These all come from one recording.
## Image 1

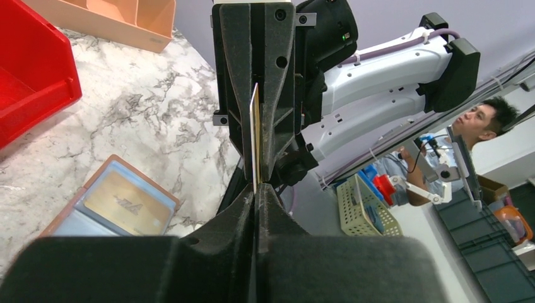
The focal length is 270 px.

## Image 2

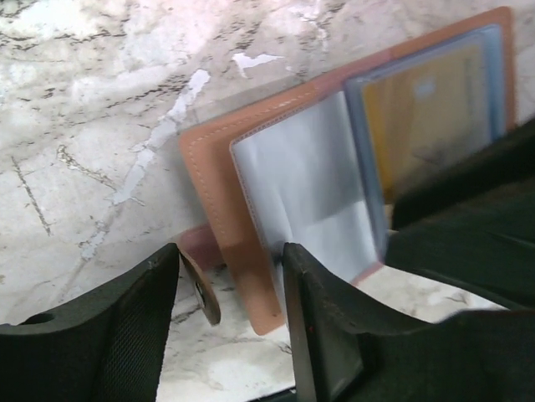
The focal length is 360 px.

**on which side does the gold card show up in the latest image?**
Right.

